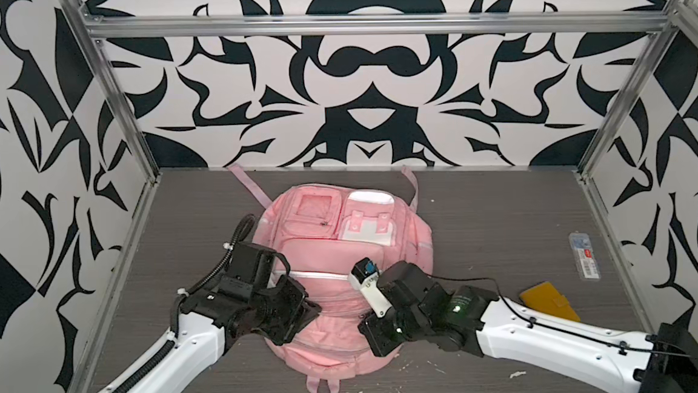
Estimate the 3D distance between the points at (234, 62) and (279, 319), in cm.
61.8
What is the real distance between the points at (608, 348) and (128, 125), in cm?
111.5
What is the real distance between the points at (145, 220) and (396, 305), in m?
0.801
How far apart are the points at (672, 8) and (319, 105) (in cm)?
77.3
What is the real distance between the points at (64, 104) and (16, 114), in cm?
14.6
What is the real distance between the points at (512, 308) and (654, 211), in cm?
66.2
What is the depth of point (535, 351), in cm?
53.0
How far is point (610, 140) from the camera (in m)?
1.183
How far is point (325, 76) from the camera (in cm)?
108.0
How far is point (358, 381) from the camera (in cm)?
86.8
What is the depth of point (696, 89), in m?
0.902
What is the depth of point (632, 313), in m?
0.985
